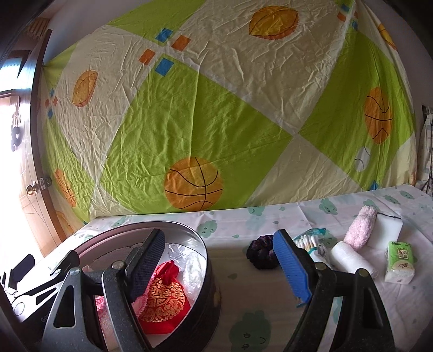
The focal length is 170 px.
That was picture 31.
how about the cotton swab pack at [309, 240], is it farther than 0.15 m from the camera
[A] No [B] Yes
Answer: [B] Yes
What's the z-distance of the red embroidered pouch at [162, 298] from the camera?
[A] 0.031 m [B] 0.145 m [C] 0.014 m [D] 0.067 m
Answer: [B] 0.145 m
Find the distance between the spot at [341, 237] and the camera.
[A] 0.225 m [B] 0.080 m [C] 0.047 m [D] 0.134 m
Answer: [A] 0.225 m
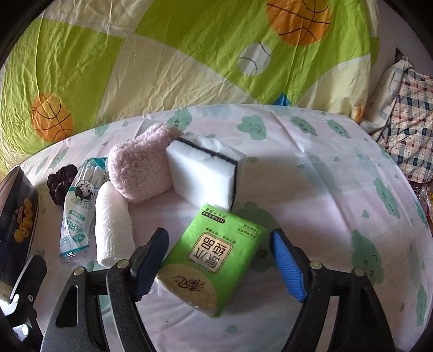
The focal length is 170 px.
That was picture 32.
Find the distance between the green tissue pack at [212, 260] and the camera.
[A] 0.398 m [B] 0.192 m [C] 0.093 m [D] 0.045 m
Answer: [C] 0.093 m
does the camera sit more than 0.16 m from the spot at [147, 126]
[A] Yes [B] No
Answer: [A] Yes
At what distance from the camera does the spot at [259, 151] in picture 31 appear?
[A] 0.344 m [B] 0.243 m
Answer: [A] 0.344 m
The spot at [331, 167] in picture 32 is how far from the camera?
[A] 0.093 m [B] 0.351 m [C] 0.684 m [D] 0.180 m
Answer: [D] 0.180 m
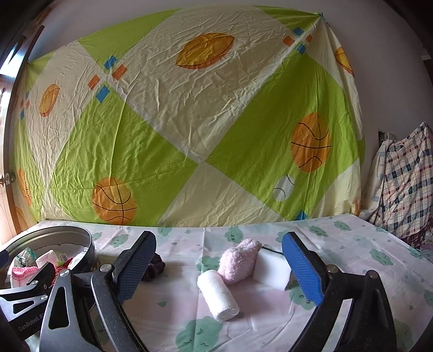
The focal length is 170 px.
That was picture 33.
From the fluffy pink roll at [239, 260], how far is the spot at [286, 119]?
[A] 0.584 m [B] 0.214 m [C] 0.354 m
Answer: [C] 0.354 m
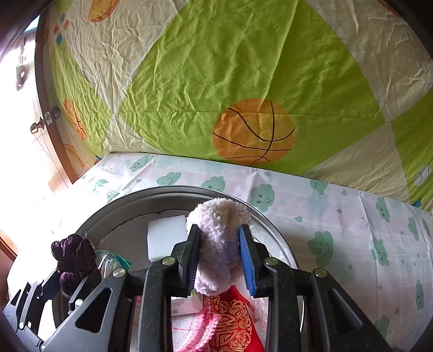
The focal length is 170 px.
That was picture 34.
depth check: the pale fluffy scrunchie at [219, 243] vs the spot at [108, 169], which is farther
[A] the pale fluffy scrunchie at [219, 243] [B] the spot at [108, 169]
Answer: [B] the spot at [108, 169]
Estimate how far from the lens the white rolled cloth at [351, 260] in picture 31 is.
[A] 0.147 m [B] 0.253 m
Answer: [A] 0.147 m
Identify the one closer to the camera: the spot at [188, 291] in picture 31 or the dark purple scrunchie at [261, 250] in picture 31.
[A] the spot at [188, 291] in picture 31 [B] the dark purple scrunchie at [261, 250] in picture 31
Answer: [A] the spot at [188, 291] in picture 31
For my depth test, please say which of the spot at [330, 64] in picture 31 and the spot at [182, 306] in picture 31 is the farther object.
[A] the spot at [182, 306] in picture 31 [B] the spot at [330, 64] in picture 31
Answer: [B] the spot at [330, 64] in picture 31
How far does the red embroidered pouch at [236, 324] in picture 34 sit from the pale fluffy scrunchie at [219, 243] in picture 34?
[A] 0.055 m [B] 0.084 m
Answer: [B] 0.084 m
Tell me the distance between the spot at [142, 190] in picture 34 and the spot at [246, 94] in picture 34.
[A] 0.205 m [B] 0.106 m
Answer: [A] 0.205 m
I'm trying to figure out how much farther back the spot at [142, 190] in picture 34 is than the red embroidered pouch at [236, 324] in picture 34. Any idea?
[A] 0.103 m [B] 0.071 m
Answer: [A] 0.103 m
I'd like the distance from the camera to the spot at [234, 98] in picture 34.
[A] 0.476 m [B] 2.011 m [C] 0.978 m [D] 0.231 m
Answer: [D] 0.231 m
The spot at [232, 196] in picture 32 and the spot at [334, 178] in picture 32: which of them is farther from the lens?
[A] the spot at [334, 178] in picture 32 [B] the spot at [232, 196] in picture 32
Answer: [A] the spot at [334, 178] in picture 32
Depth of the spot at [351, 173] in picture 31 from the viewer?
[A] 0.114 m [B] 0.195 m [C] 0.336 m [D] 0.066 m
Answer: [C] 0.336 m
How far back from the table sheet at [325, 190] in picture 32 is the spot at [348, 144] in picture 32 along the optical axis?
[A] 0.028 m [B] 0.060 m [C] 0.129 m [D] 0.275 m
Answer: [B] 0.060 m
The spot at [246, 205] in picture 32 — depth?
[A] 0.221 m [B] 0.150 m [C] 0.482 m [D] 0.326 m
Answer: [B] 0.150 m
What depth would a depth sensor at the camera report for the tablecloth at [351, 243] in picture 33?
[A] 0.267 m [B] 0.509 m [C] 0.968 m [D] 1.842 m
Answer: [A] 0.267 m
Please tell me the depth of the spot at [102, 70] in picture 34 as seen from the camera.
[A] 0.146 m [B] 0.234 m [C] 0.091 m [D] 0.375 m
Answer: [B] 0.234 m
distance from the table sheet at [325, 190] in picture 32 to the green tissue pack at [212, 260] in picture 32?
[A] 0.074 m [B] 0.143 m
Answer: [B] 0.143 m
